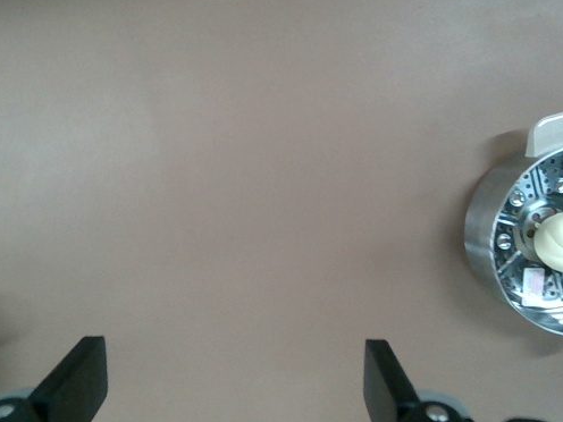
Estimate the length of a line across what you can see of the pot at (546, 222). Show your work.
True size ≈ 27.3 cm
Edges: (547, 117), (547, 329)
Size in pixels = 329 − 117 = 212 px
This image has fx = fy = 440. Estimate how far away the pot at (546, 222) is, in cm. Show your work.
Depth = focal length × true size / size in pixels = 440 × 27.3 / 212 = 56.7 cm
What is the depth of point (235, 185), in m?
0.588
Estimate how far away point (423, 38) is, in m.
0.569
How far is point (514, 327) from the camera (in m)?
0.609
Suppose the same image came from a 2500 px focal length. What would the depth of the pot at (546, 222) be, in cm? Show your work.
Depth = focal length × true size / size in pixels = 2500 × 27.3 / 212 = 321.9 cm
